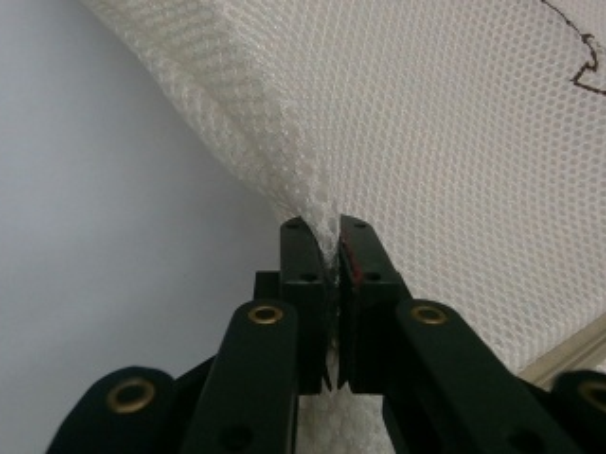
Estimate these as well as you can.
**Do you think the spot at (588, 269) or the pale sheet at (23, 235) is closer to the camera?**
the pale sheet at (23, 235)

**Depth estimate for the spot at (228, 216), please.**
15.9 cm

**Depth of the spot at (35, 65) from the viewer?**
16.8 cm

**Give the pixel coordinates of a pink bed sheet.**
I can't spot any pink bed sheet.

